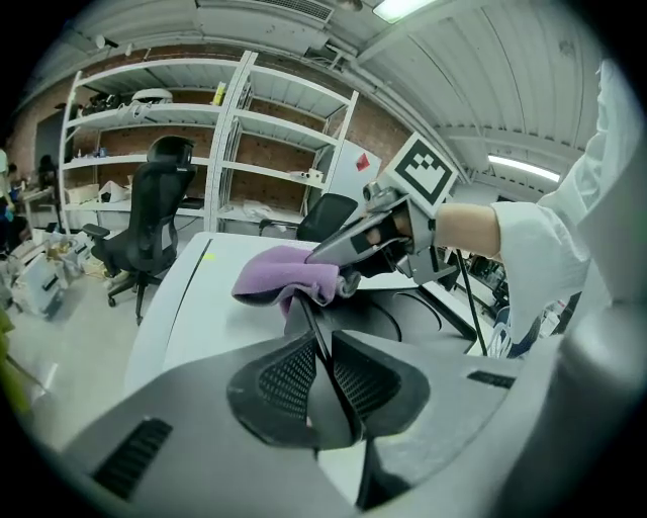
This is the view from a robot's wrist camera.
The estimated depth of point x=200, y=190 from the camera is 146 centimeters.
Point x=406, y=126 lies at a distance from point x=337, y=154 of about 201 centimeters.
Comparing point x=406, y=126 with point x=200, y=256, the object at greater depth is point x=406, y=126.
